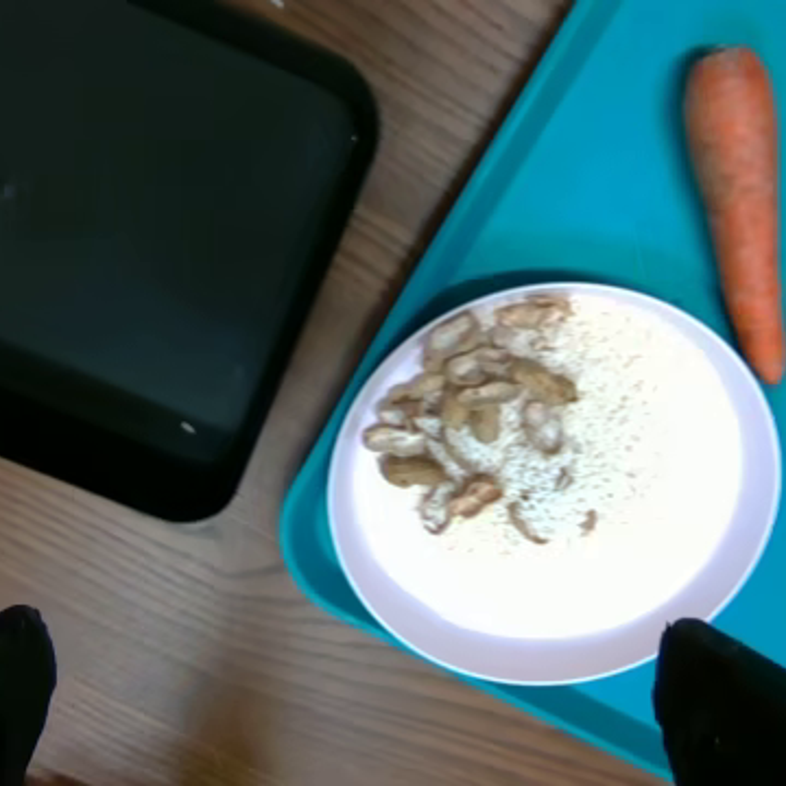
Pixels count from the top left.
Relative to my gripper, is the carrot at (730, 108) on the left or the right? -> Right.
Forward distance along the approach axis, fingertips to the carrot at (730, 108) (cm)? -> 18.7 cm.
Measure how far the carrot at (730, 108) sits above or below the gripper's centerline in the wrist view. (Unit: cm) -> Up by 5.4 cm.
